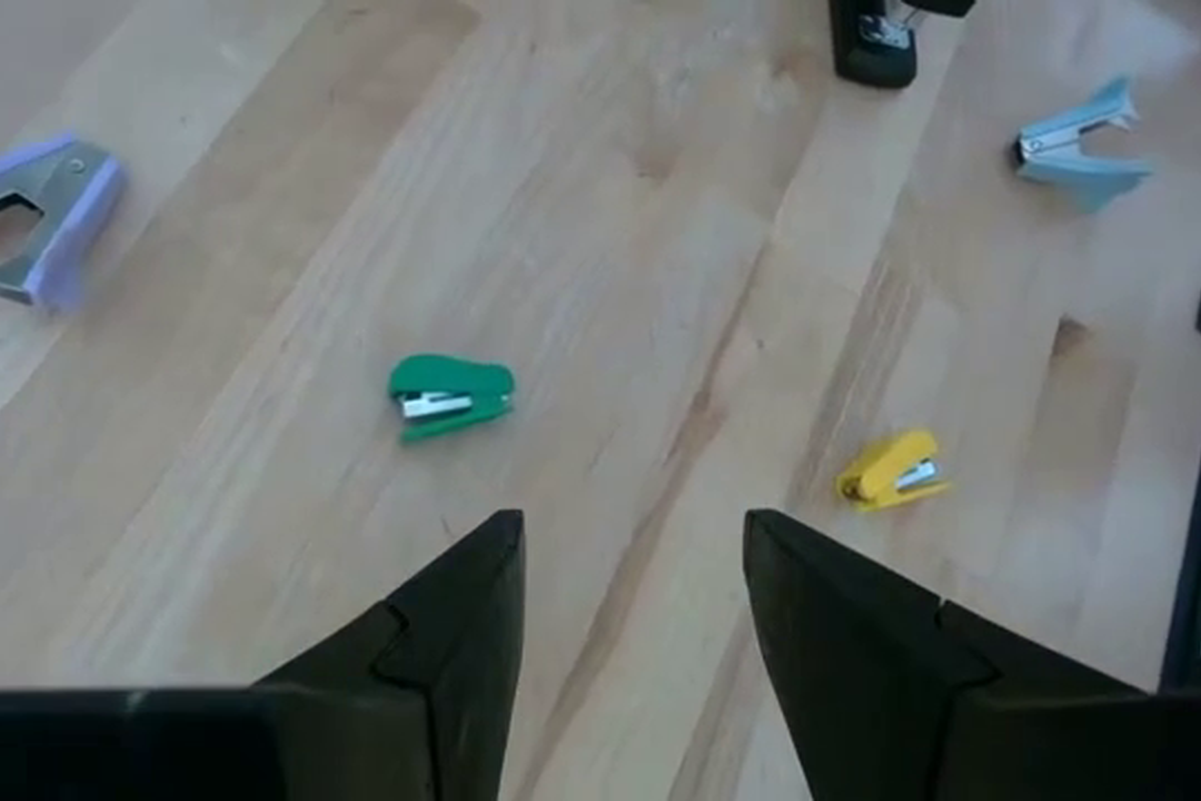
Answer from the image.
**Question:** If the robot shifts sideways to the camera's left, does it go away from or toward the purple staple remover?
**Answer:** Toward

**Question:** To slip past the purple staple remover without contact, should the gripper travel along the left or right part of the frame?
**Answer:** Right

